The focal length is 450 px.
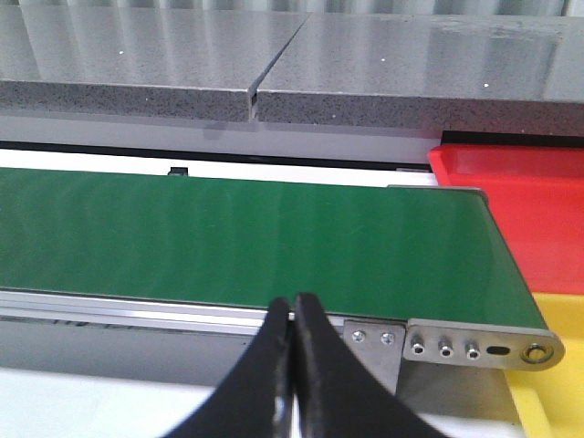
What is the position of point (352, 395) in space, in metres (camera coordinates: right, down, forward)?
(0.010, 0.029, 0.071)

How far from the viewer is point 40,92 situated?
0.551m

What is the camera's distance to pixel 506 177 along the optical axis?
0.521m

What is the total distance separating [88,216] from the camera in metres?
0.335

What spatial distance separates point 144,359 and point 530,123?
1.466ft

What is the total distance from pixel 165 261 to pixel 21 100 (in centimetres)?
40.7

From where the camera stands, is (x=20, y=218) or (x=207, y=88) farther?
(x=207, y=88)

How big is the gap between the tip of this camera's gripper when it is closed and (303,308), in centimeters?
1.4

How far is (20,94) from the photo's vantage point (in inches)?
21.94

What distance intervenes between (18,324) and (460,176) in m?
0.455

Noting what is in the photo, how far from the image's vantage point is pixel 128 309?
26.4cm

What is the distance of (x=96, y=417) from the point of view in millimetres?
276

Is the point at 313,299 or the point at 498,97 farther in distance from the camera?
the point at 498,97

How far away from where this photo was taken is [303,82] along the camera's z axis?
53.8 centimetres

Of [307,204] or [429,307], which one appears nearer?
[429,307]

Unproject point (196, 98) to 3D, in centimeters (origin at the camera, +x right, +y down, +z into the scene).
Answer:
(-10.7, -12.9, 52.4)

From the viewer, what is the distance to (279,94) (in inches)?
20.14

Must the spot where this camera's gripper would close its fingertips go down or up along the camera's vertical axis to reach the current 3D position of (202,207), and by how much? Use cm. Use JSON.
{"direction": "up", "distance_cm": 3.3}

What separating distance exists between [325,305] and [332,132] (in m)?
0.320

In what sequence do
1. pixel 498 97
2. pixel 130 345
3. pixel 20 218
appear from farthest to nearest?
pixel 498 97 > pixel 20 218 > pixel 130 345

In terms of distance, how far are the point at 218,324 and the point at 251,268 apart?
4.1cm

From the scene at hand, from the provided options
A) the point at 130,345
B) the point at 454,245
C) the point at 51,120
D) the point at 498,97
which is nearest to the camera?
the point at 130,345

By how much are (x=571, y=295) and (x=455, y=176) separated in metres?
0.232

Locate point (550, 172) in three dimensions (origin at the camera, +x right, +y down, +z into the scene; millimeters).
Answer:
(300, -41, 519)

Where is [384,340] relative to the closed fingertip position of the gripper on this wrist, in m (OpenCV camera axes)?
(0.050, 0.041, 0.134)

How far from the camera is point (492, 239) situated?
12.19 inches

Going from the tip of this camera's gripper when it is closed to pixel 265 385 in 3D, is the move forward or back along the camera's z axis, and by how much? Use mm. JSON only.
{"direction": "back", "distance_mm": 41}
